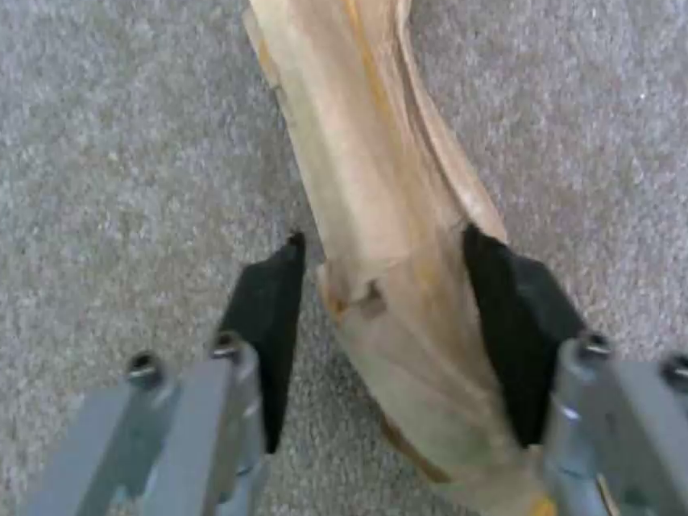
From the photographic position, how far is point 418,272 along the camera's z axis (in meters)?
0.121

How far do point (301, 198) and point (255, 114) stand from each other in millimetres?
31

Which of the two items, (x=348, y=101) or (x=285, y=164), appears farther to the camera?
(x=285, y=164)

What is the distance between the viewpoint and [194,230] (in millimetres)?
147

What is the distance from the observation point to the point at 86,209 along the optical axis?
5.73 inches

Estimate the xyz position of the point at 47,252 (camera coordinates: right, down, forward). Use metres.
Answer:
(-0.108, -0.001, 0.143)

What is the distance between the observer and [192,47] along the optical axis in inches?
6.08

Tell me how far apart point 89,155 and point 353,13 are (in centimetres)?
10.5

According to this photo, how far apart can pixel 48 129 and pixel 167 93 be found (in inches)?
1.74

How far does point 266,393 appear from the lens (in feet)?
0.293

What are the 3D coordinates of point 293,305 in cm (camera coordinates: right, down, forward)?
(-1.4, 1.0, 11.0)

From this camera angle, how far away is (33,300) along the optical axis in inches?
5.56

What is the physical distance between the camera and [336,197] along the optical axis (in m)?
0.125

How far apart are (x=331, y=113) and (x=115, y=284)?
0.299ft

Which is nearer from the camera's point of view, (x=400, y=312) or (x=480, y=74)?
(x=400, y=312)

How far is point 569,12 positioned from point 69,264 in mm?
213

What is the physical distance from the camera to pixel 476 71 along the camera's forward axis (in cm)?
16.0

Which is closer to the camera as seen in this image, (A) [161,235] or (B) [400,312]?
(B) [400,312]

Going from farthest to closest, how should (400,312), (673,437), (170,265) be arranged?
(170,265) > (400,312) > (673,437)

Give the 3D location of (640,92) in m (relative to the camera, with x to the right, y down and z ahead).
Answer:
(0.125, -0.052, 0.163)

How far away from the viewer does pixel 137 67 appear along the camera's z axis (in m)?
0.152

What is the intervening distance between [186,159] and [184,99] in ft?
0.059

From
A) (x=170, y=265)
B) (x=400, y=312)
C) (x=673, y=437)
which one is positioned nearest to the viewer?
(x=673, y=437)
